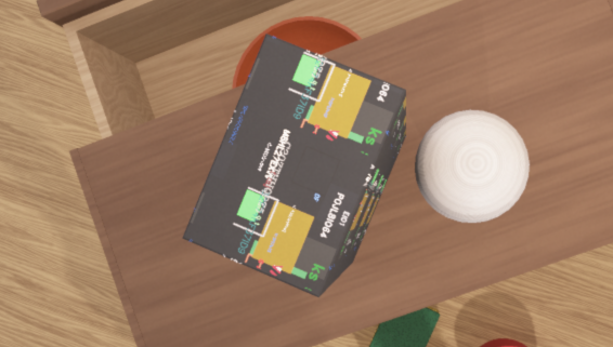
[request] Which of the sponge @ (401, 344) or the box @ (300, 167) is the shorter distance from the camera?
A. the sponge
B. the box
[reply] B
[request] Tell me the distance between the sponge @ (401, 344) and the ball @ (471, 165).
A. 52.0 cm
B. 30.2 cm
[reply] A
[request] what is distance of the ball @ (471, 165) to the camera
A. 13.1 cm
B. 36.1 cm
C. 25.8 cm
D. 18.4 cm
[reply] B
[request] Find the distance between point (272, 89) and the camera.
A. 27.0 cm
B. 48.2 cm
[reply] A
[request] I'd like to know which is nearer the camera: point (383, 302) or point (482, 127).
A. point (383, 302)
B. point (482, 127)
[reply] B
